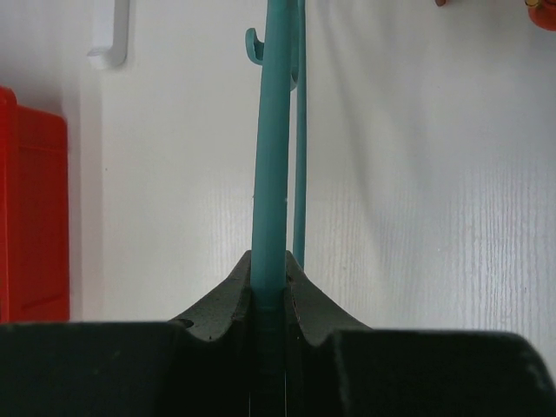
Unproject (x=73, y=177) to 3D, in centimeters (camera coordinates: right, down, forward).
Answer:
(-24.6, -4.1, 40.7)

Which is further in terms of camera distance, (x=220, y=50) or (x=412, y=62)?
(x=220, y=50)

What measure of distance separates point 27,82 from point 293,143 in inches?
14.78

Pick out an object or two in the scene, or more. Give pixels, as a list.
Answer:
- thin teal plastic hanger (272, 156)

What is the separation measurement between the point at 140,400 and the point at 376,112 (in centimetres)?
27.6

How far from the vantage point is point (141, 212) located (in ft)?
1.209

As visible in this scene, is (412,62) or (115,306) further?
(115,306)

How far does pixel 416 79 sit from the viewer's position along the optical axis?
0.260 m

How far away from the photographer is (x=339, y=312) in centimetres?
8.4

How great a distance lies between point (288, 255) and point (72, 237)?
0.376 m

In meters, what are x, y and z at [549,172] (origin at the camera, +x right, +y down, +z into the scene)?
(0.186, -0.027, 0.231)

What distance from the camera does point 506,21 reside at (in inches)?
9.33

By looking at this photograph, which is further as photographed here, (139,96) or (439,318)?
(139,96)

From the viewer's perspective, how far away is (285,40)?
11.8 cm

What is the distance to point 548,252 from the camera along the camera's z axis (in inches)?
9.16

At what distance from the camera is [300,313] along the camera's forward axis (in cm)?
8.2

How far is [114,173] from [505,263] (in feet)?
1.257

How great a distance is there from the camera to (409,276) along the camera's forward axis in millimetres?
268
